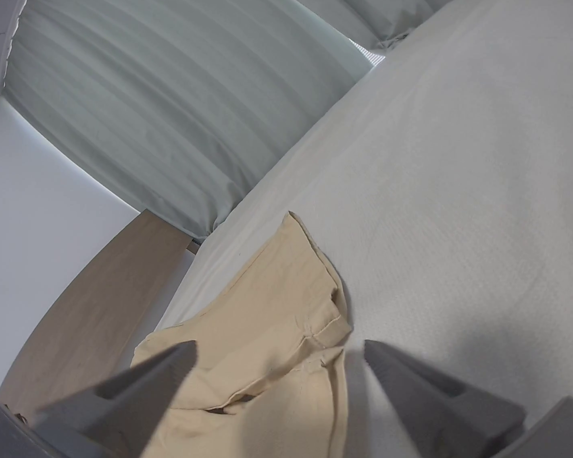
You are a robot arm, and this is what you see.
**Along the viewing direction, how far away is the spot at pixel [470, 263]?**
8.5 centimetres

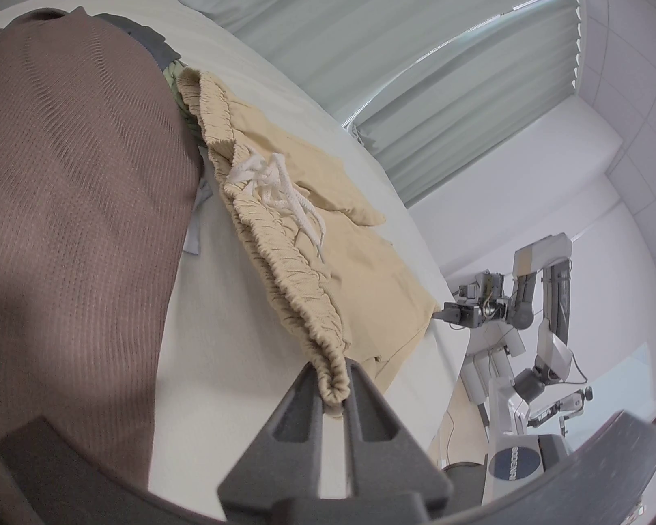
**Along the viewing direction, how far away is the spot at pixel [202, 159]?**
17.2 centimetres

